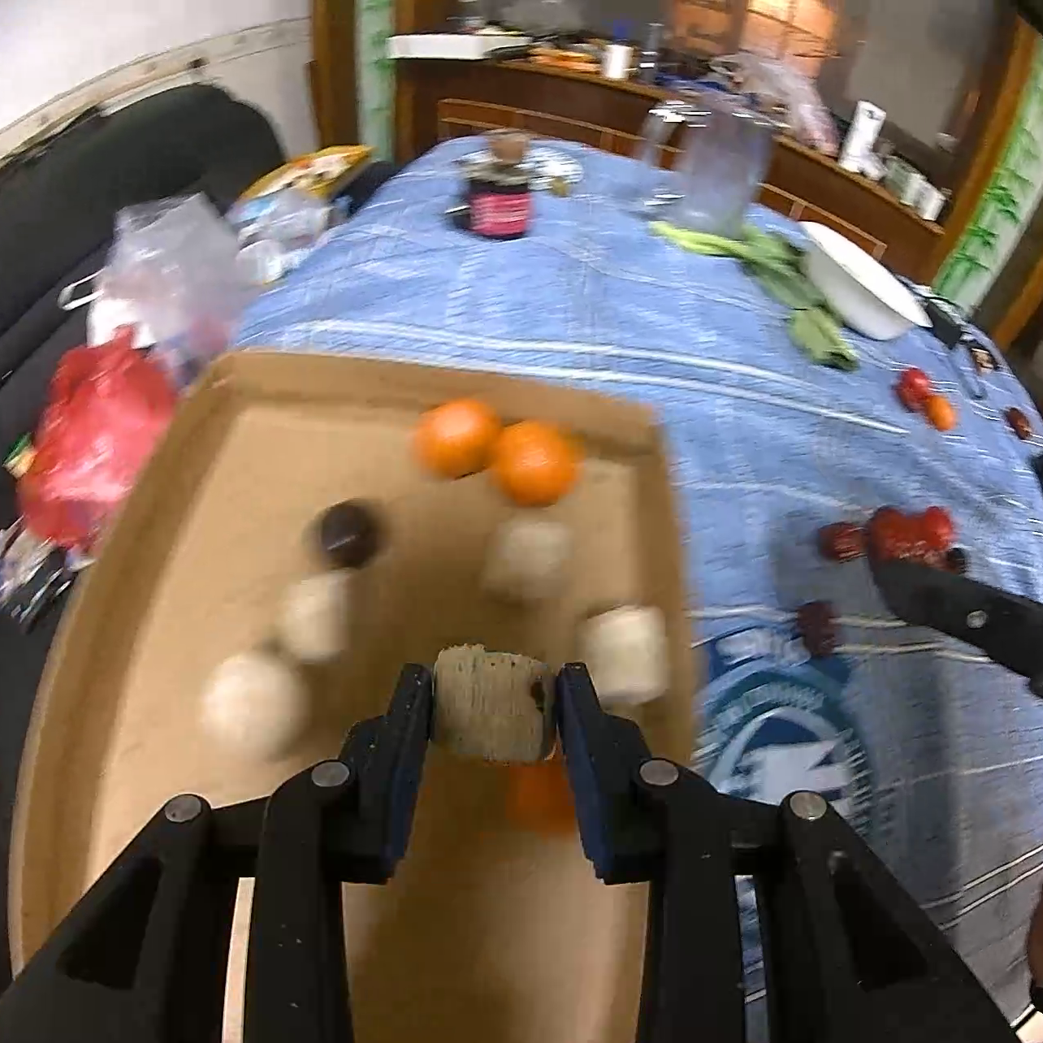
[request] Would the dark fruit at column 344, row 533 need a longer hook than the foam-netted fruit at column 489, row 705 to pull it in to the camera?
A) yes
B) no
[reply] A)
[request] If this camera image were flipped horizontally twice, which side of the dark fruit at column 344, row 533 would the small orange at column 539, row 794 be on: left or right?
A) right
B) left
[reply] A)
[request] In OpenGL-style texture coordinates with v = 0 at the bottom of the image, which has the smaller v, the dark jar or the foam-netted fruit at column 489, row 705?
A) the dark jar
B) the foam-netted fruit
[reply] B)
